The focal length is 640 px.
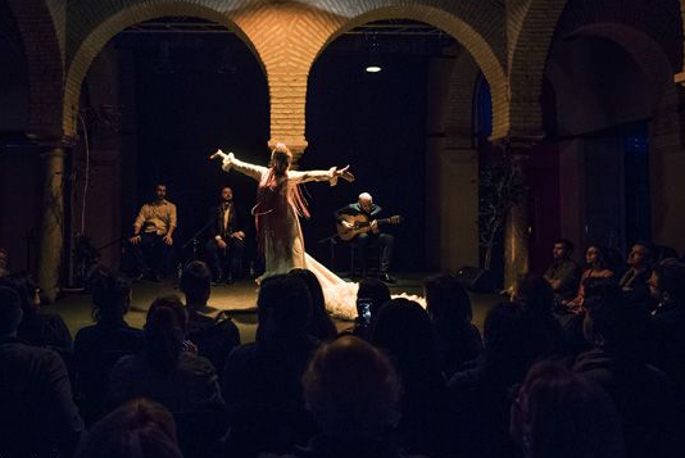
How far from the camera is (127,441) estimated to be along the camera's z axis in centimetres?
136

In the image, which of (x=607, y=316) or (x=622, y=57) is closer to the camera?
(x=607, y=316)

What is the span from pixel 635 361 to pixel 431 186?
10.6m

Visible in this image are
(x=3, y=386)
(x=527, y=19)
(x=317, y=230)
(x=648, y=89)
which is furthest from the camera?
(x=317, y=230)

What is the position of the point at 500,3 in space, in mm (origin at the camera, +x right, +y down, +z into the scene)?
(2073, -2977, 8512)

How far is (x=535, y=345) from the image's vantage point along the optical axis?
265 cm

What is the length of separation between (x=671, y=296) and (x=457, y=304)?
1200 millimetres

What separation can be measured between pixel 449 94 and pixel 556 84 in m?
2.01

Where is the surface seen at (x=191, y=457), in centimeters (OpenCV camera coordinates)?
(-51, 77, 220)

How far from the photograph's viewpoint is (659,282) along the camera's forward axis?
369cm

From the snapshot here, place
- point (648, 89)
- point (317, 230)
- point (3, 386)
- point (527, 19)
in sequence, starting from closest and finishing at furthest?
1. point (3, 386)
2. point (527, 19)
3. point (648, 89)
4. point (317, 230)

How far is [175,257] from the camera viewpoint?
12032 millimetres

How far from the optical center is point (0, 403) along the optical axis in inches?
84.5

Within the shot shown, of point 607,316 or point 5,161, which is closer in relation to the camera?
point 607,316

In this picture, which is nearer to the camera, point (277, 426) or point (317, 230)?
point (277, 426)

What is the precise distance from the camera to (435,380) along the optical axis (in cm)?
247

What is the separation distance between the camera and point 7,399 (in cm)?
215

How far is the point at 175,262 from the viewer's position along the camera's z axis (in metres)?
11.9

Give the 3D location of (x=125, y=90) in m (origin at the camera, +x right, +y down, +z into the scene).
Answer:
(-4.16, -2.65, 11.86)

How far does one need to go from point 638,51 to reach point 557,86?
8.05 feet

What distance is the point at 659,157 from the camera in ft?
33.6

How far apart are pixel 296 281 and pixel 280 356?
28 cm

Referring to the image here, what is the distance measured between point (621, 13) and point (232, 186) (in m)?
7.31
